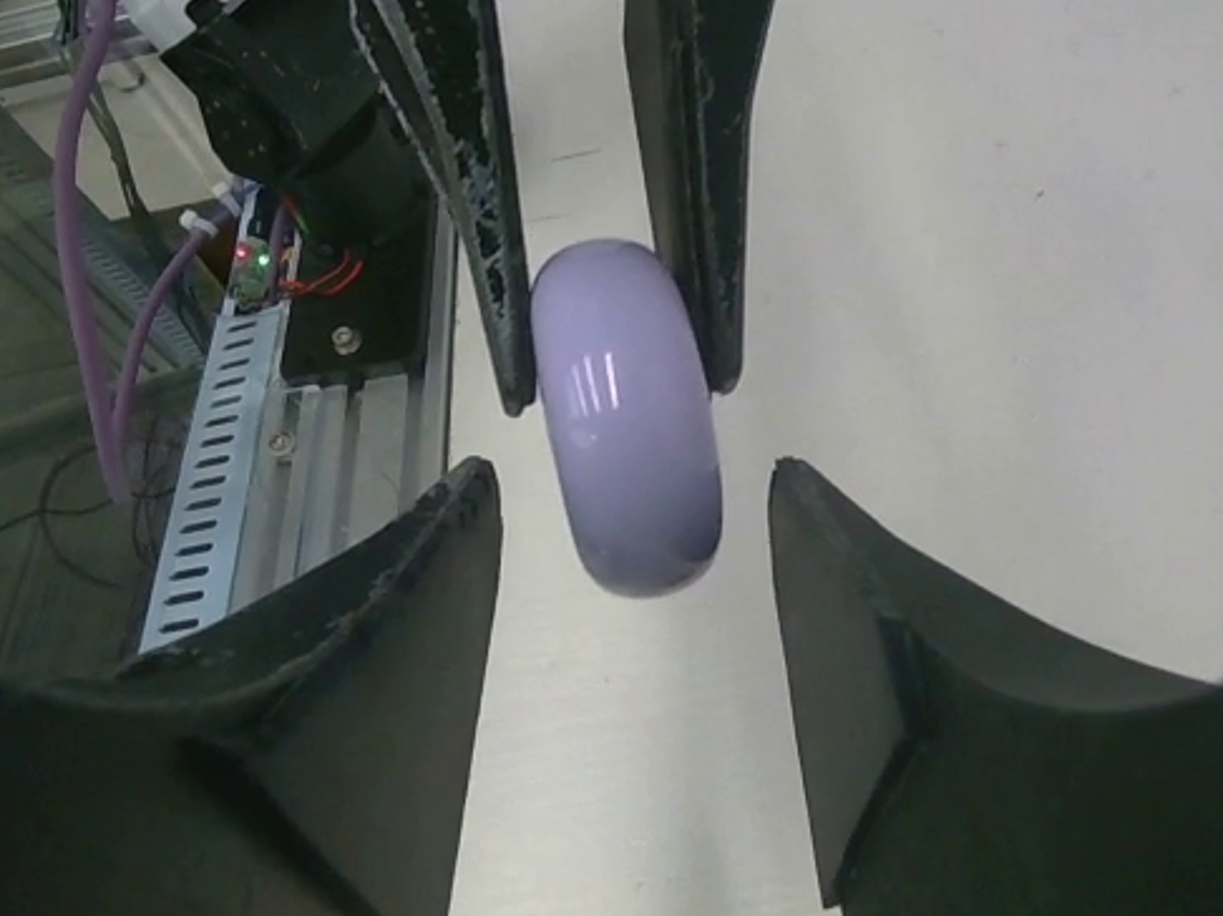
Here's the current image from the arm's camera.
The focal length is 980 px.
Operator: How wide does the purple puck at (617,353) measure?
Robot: 2.0cm
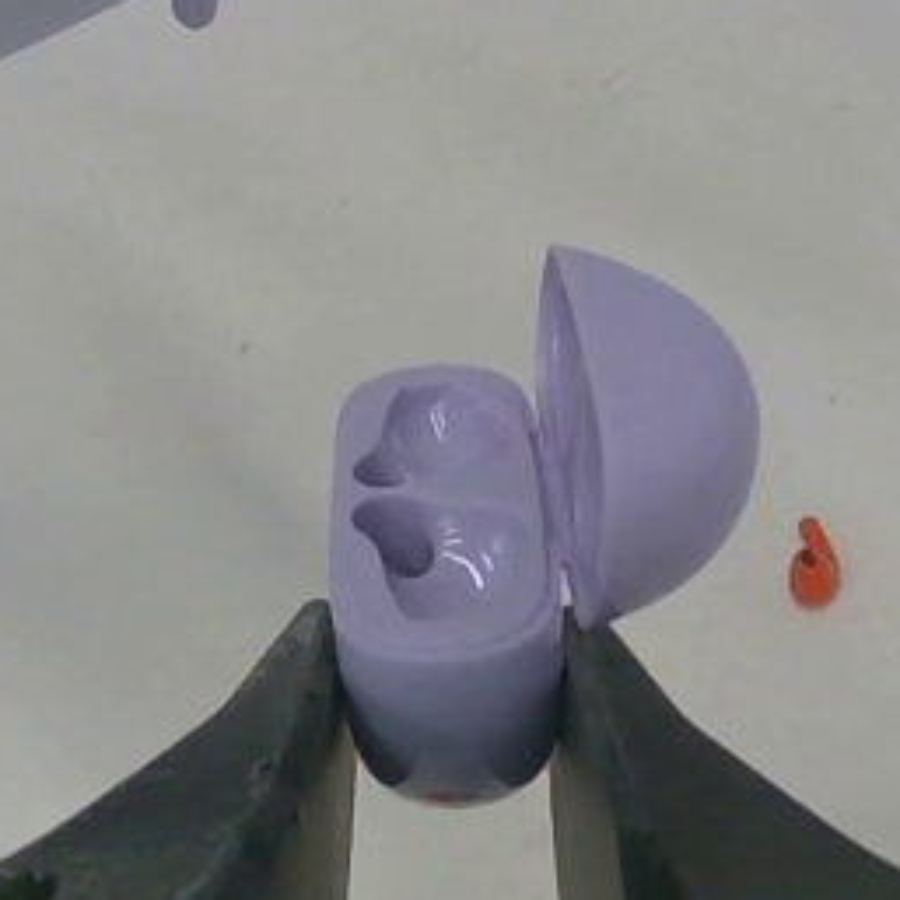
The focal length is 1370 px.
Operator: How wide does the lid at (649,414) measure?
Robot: 1.9cm
